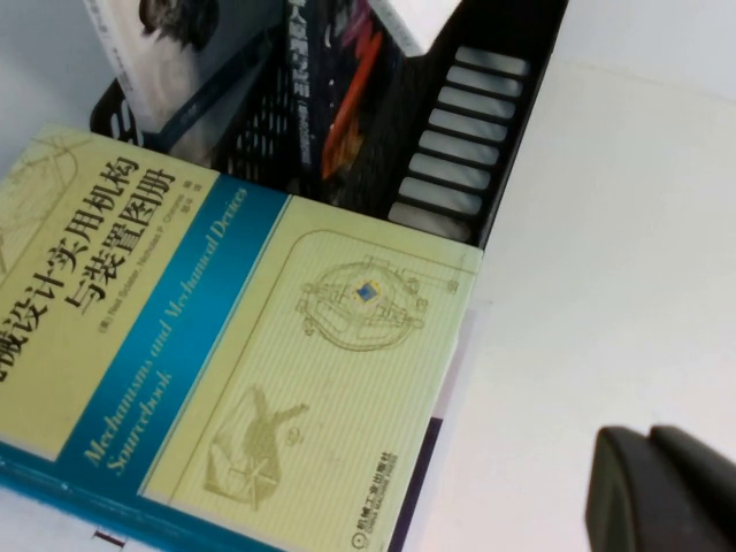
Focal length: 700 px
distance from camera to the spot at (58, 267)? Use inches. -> 14.6 inches
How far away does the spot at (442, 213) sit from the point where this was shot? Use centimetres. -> 50.3 centimetres
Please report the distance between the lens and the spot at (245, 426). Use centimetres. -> 32.8 centimetres
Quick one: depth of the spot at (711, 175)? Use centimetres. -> 51.9 centimetres
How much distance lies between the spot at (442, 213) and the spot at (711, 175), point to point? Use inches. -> 8.0 inches
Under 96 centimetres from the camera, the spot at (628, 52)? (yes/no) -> yes
